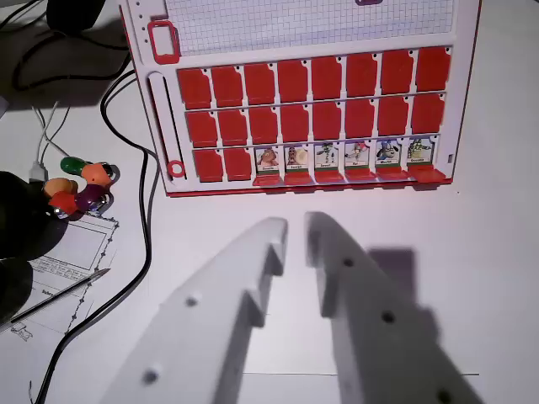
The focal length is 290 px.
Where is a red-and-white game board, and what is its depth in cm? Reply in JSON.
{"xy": [316, 101], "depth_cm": 28.2}
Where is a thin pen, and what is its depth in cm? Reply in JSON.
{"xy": [59, 295], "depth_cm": 30.6}
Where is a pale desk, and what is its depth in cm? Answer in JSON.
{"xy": [498, 252], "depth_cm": 28.5}
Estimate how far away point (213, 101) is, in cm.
28.7
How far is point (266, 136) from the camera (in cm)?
29.8
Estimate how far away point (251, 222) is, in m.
0.319
